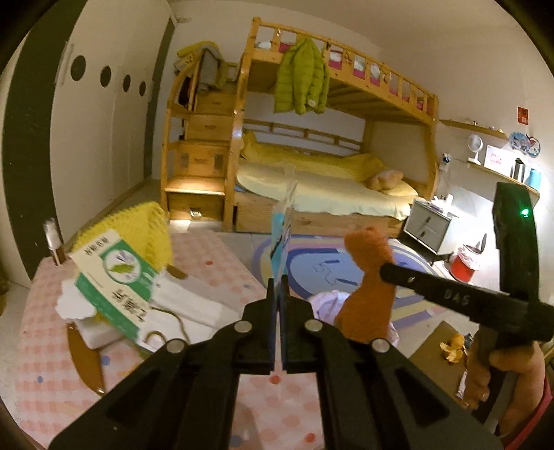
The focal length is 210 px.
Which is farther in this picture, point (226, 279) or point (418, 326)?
point (418, 326)

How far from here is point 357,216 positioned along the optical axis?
5.174ft

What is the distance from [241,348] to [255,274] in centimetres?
101.2

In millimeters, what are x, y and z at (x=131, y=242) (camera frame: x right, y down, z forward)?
(-188, 11, 231)

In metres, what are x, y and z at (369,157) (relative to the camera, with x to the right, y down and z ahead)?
(1.289, -1.057, 2.620)

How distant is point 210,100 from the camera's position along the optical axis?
1.840 metres

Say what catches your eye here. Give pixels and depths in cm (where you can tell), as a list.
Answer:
- green-and-white box [114,277]: 18.0 cm
- clear dried-mango snack bag [281,228]
- pink checked table [45,363]
- small spray bottle [54,242]

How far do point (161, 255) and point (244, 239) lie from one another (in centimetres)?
111.1

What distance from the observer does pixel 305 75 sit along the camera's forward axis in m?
1.087

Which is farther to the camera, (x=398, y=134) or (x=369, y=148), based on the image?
(x=369, y=148)

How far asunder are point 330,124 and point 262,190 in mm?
1961

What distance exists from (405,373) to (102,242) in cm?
28.7

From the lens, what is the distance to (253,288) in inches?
13.71

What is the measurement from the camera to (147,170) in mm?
2178

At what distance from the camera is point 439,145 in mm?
1564

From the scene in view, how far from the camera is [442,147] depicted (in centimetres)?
154.1

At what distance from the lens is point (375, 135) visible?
256.1cm
